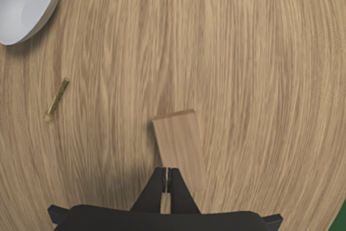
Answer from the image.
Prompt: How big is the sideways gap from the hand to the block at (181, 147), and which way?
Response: Probably 1.3 cm right.

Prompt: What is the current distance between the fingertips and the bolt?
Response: The fingertips are 13.8 cm from the bolt.

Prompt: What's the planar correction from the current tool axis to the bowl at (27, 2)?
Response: Move the gripper 18.7 cm left and 19.0 cm up.

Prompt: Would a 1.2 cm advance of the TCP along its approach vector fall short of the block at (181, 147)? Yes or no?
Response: Yes

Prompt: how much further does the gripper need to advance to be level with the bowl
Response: Something like 4.4 cm.

